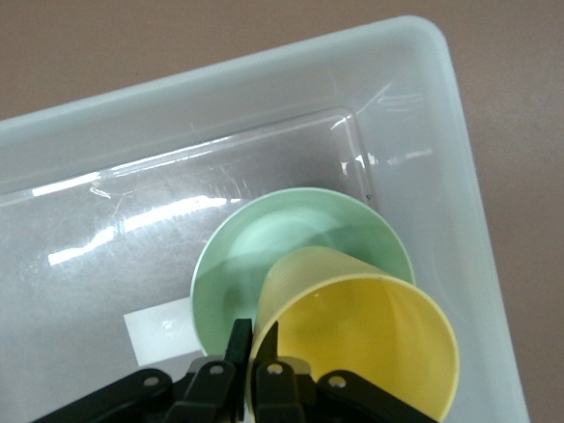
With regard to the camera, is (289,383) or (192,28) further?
(192,28)

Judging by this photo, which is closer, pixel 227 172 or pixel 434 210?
pixel 434 210

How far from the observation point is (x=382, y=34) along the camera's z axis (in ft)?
0.464

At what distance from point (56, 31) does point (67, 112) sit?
0.136 metres

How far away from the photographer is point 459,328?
0.589 feet

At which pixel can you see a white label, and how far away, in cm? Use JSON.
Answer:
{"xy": [159, 331], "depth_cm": 24.3}

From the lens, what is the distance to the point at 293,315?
8.35 inches

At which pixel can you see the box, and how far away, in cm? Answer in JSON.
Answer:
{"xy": [449, 104], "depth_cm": 14.4}

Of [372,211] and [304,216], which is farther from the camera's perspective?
[304,216]

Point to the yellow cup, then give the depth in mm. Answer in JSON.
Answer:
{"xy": [372, 341], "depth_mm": 189}

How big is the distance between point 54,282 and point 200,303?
10.3cm

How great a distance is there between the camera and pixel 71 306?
23.9cm

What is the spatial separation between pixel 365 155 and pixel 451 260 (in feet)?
0.311

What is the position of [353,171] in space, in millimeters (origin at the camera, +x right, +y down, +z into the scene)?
(47, -26, 245)

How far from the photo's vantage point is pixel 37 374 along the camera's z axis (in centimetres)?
23.9

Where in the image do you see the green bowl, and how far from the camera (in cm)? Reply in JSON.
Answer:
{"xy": [285, 239], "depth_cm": 23.5}

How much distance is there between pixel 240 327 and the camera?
15.0 centimetres

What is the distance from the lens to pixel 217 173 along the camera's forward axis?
0.241 meters

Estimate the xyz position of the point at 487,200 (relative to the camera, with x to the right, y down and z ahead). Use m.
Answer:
(0.138, -0.007, 0.251)

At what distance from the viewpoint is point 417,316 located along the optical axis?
158mm

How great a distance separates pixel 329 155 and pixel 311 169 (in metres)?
0.015
